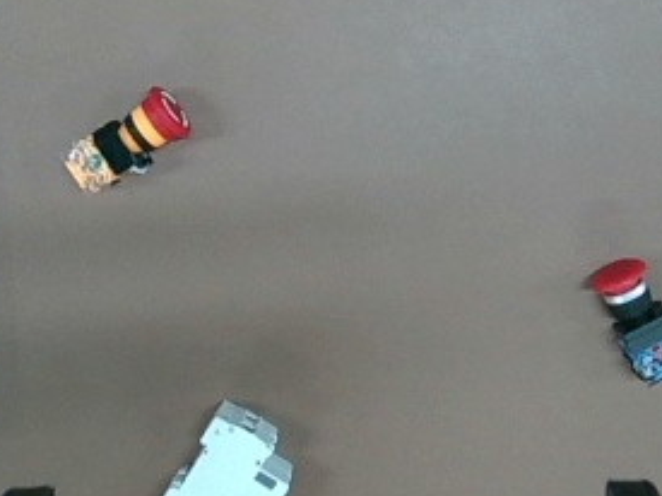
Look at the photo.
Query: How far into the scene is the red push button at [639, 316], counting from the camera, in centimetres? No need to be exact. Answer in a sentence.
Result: It's roughly 61cm from the lens.
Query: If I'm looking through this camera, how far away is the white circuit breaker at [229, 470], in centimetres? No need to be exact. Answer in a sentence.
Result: The white circuit breaker at [229, 470] sits about 63cm away.
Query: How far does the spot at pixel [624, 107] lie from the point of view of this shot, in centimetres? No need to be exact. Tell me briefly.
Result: Close to 61cm.
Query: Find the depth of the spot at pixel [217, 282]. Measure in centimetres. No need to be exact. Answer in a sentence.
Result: The depth is 64cm.
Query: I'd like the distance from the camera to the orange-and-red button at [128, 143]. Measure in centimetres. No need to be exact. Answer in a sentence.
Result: Its depth is about 60cm.
